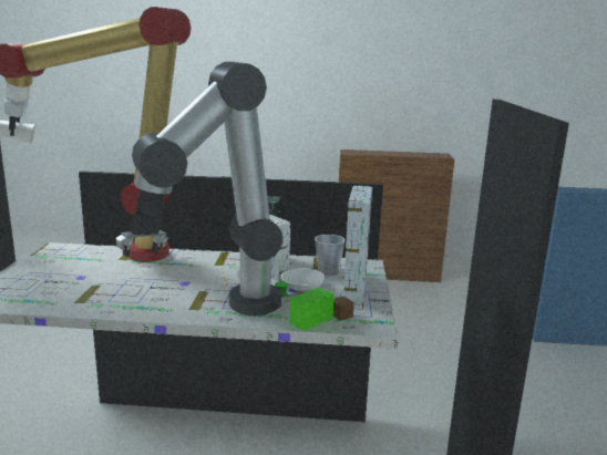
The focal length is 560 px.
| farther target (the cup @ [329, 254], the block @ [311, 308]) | The cup |
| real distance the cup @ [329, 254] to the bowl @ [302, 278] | 11 centimetres |
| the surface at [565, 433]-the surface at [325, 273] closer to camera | The surface at [325, 273] |
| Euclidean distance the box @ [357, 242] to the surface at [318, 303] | 20 centimetres |
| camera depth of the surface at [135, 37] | 155 centimetres |
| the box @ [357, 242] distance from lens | 147 centimetres |
